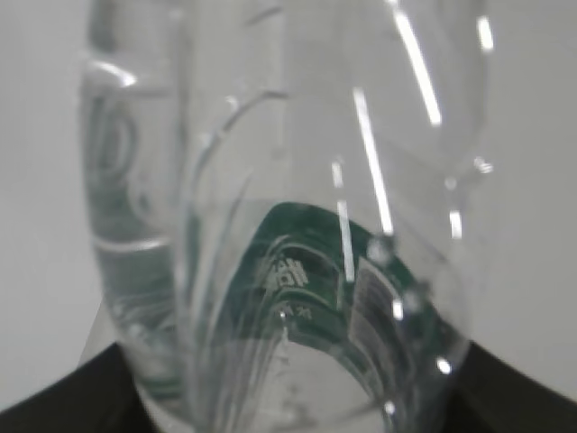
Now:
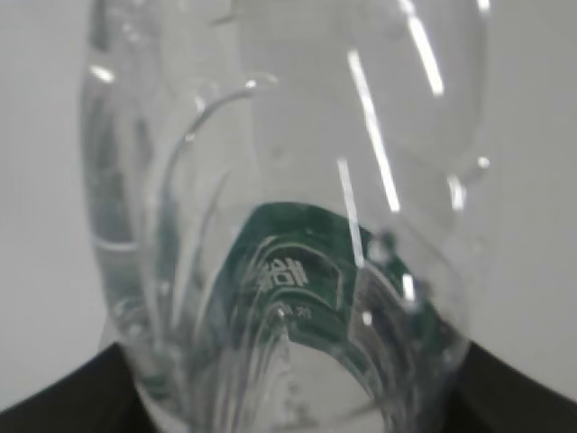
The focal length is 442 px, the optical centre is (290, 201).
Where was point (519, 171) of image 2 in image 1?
[529, 200]
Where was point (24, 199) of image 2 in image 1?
[36, 169]
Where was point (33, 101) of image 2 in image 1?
[56, 73]
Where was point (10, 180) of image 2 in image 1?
[25, 149]
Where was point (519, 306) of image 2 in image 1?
[513, 333]
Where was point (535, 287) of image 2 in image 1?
[531, 316]
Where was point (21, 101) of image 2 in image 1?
[44, 71]
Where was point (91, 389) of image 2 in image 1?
on the gripper
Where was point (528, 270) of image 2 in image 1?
[527, 298]
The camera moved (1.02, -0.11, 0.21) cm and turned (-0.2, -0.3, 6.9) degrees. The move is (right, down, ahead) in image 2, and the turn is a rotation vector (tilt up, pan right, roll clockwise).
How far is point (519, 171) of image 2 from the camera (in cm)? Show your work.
Match in image 1: (529, 200)
Lens distortion: small
Corrected for the turn = (529, 200) rotated by (0.2, 0.3, -6.9) degrees = (530, 170)
Parallax in x = 530 − 519 = 11 px
Pixels from centre = 530 − 290 = 240 px
Depth = (focal length × move right − pixels from centre × move ahead) / parallax = (442 × 1.02 − 240 × 0.21) / 11 = (450.84 − 50.4) / 11 = 400.44 / 11 = 36.4 cm
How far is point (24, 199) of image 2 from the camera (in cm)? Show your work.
Match in image 1: (36, 169)
Lens distortion: small
Corrected for the turn = (36, 169) rotated by (0.2, 0.3, -6.9) degrees = (37, 198)
Parallax in x = 37 − 24 = 13 px
Pixels from centre = 37 − 290 = -253 px
Depth = (focal length × move right − pixels from centre × move ahead) / parallax = (442 × 1.02 − (-253) × 0.21) / 13 = (450.84 − (-53.13)) / 13 = 503.97 / 13 = 38.8 cm
